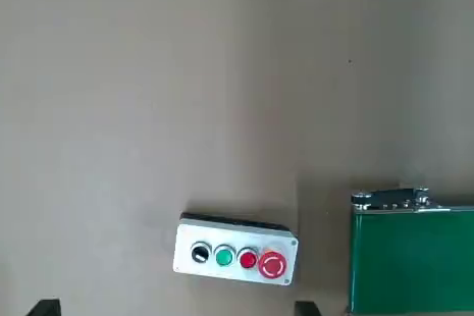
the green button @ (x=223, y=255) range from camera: 54.6 cm
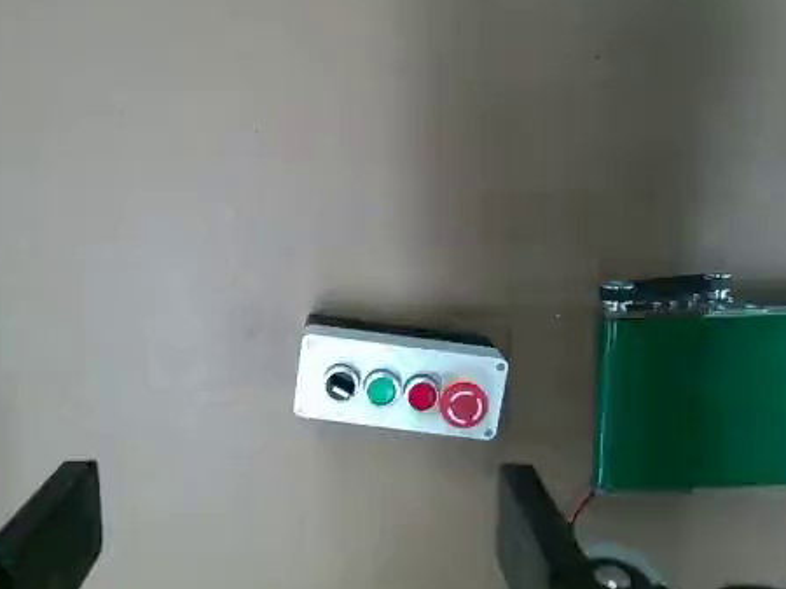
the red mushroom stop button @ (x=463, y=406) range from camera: 53.9 cm
